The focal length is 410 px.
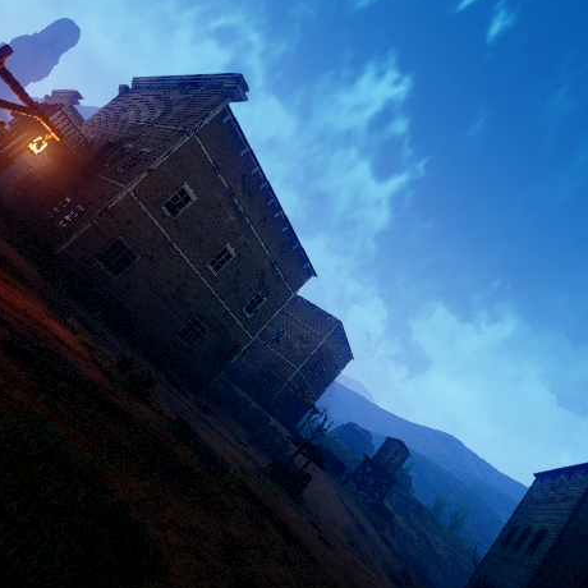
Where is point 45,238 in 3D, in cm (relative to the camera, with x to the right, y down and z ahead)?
(-1113, -245, 1808)

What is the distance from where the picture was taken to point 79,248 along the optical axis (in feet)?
56.9

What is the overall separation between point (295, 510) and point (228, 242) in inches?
548

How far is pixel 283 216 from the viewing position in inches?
956

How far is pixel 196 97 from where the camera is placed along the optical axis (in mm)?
21795

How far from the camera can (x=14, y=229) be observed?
18.7 m

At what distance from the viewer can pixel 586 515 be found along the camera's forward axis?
19239 mm

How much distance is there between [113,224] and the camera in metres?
18.0

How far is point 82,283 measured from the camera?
59.0 ft

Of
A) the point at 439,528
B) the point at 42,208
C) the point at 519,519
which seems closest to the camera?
the point at 42,208

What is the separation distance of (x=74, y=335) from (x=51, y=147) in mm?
15977

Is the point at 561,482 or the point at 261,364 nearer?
the point at 561,482

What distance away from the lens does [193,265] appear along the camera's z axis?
21.3 m

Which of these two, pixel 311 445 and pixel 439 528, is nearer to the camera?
pixel 311 445

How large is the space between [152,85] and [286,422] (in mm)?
29159

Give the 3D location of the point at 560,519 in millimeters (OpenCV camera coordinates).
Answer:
(13107, 11169, 19946)

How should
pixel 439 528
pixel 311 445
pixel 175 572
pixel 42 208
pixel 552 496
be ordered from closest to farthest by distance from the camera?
pixel 175 572
pixel 311 445
pixel 42 208
pixel 552 496
pixel 439 528

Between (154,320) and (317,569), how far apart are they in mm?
15506

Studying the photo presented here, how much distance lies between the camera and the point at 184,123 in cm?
2005

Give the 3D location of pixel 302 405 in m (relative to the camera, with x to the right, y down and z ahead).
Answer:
(0.75, 11.78, 42.28)

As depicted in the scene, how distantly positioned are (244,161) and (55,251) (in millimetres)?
9993

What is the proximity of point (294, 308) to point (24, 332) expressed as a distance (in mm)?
35440
